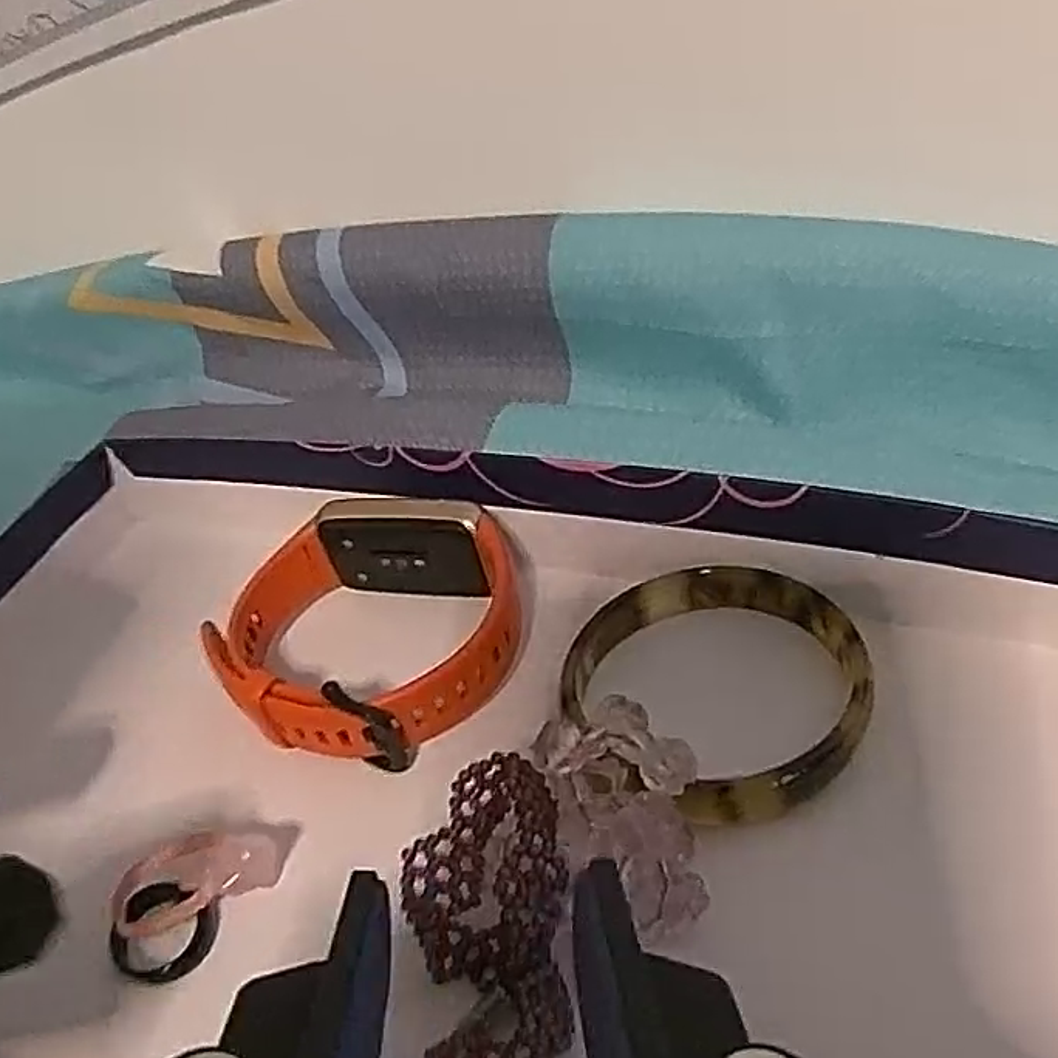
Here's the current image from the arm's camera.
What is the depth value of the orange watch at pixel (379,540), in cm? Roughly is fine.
22 centimeters

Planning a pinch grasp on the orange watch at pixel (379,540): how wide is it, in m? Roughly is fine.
0.07 meters

